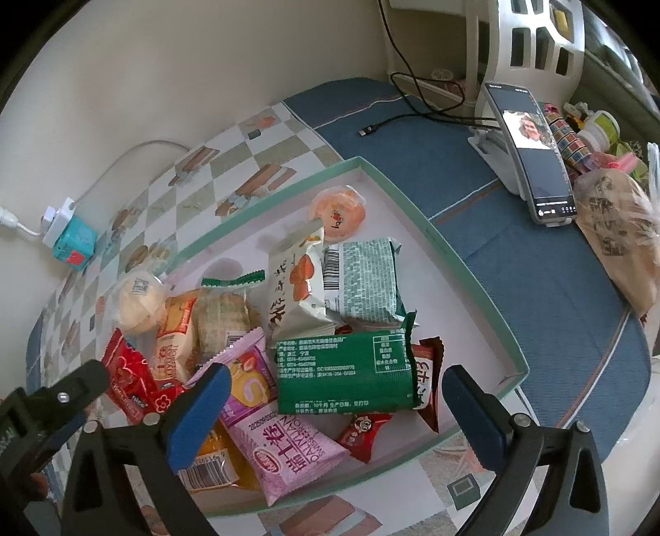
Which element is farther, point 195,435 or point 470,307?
point 470,307

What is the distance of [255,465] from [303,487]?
0.045 meters

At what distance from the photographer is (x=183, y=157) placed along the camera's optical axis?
0.359 meters

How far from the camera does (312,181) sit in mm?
223

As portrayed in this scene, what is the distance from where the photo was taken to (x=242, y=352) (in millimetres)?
156

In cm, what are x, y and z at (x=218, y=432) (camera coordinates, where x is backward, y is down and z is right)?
(-13.7, 9.4, -7.7)

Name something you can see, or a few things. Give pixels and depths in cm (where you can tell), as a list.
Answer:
- tray [474, 289]: 15.5 cm
- bagged loaf [619, 235]
- stand [496, 163]: 22.2 cm
- pink packet [289, 450]: 12.4 cm
- green packet [345, 371]: 12.2 cm

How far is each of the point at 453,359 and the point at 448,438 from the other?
58 mm

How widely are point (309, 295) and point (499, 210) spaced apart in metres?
0.202

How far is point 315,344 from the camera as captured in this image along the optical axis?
0.423 feet

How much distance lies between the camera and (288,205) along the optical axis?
9.19 inches

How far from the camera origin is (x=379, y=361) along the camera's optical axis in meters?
0.121

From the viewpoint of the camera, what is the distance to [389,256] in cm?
17.2

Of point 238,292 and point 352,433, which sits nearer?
point 352,433

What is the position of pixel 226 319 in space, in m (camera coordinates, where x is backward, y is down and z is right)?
(-0.177, 0.021, -0.081)

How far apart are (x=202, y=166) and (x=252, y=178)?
131 millimetres

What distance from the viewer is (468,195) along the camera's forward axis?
215 millimetres

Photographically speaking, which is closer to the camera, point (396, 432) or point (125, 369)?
point (125, 369)
